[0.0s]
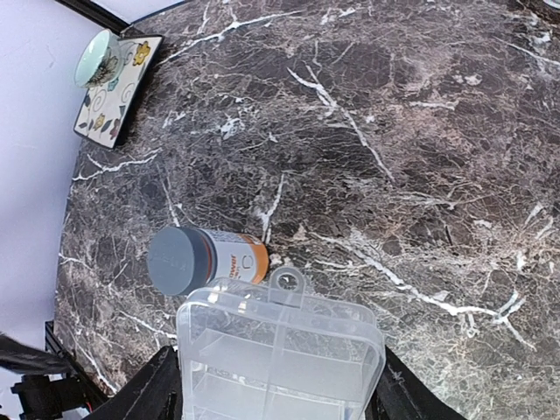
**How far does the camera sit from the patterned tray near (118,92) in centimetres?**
45.9 cm

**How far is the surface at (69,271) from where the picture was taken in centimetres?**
48.7 cm

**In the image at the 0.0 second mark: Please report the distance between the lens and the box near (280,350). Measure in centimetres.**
7.9 cm

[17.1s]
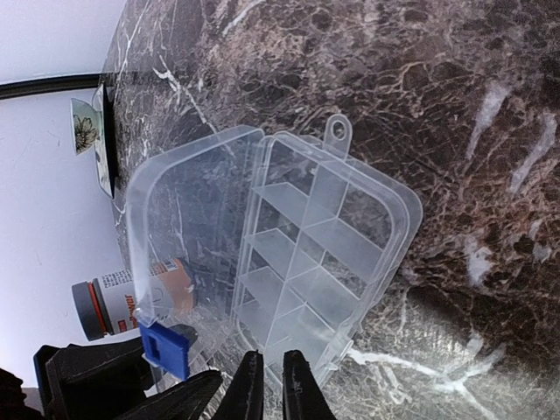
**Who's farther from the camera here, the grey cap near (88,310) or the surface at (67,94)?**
The surface at (67,94)

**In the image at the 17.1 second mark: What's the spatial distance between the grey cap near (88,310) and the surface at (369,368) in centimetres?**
20.5 cm

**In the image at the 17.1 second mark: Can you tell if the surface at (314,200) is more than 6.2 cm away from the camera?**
Yes

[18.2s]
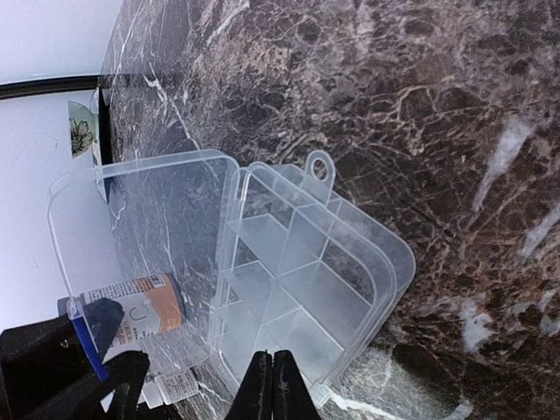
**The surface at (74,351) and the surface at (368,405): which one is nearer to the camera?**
The surface at (368,405)

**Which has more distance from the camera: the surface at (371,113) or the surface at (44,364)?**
The surface at (44,364)

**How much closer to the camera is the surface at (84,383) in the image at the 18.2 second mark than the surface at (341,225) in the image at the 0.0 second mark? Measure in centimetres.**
16.2 cm

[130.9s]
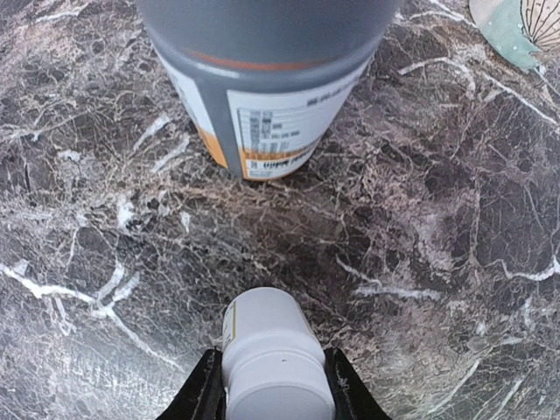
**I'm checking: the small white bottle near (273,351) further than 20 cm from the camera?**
No

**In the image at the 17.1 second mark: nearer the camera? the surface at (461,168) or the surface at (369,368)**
The surface at (461,168)

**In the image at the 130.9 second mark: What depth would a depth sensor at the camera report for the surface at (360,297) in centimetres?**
13.0 cm

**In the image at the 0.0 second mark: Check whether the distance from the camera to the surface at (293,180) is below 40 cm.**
Yes

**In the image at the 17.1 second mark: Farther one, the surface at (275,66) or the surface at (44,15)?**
The surface at (44,15)

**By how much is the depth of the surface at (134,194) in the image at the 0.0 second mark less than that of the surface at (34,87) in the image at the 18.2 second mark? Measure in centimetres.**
11.9 cm

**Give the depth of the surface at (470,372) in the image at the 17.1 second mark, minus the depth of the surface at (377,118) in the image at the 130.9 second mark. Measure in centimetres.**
-6.3 cm

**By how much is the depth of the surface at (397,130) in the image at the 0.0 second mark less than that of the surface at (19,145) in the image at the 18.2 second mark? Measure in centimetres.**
28.4 cm

